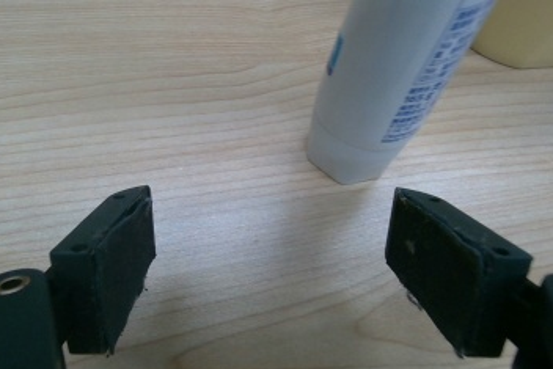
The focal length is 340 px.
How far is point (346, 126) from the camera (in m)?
0.115
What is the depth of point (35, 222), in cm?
12.6
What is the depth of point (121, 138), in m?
0.148
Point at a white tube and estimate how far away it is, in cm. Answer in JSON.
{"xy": [404, 41], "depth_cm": 8.6}
